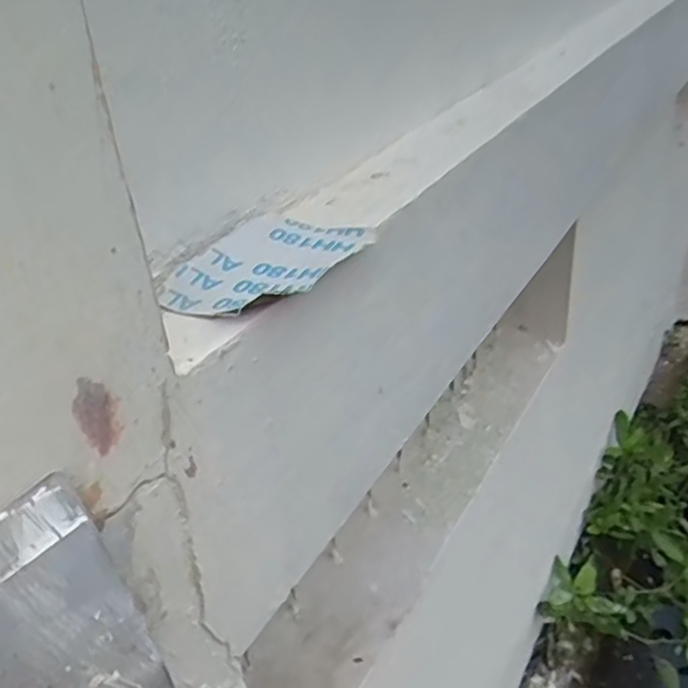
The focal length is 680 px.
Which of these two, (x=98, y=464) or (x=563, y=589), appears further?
(x=563, y=589)

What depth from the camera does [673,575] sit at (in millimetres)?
1669

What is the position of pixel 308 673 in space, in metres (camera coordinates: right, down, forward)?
(-0.035, 0.331, 0.686)

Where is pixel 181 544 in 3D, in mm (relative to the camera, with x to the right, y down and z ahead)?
(-70, 86, 293)

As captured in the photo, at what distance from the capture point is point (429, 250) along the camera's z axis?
44.3 centimetres

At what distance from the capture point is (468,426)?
3.180 feet

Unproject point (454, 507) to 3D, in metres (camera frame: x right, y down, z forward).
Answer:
(0.138, 0.204, 0.851)

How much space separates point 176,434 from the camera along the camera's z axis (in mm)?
271

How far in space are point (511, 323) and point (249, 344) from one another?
0.888 meters

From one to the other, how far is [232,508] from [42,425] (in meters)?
0.121

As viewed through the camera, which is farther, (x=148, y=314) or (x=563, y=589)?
(x=563, y=589)

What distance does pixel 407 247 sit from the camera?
0.410 m

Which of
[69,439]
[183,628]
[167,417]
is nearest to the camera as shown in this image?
[69,439]

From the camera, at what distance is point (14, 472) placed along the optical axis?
21.3 cm

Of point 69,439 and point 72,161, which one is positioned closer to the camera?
point 72,161

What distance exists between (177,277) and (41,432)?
0.121m

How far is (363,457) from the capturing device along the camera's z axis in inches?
17.14

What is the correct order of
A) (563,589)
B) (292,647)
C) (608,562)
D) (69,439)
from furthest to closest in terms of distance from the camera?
(608,562), (563,589), (292,647), (69,439)

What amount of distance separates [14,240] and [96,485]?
9.3 cm

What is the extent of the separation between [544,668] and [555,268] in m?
1.026

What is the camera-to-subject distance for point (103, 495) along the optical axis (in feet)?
0.807

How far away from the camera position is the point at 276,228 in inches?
14.31

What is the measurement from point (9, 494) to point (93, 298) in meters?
0.066
